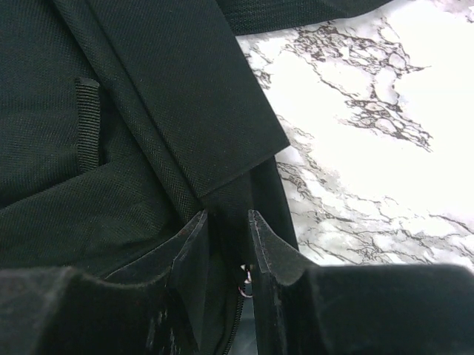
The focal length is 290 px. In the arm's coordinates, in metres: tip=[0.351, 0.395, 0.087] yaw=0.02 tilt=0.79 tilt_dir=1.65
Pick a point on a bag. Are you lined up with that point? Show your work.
Bag: pixel (138, 122)
Where the gripper would land if lowered vertically: (229, 215)
Gap right in the image ≈ -0.045 m
Gap up in the image ≈ 0.050 m
Image right, in the arm's axes = (cos(yaw), sin(yaw)) = (cos(0.02), sin(0.02)) = (1.000, 0.020)
Image up, in the arm's axes = (-sin(yaw), cos(yaw)) = (-0.020, 1.000)
Move = gap right · image right + gap up · image up = -0.045 · (1.000, 0.020) + 0.050 · (-0.020, 1.000) = (-0.046, 0.049) m
New position = tip + move = (0.351, 0.395) + (-0.046, 0.049) = (0.305, 0.444) m
Distance to move = √((-0.046)² + 0.049²) = 0.067 m
Lined up (within 0.02 m)? 0.067 ≥ 0.02, so no
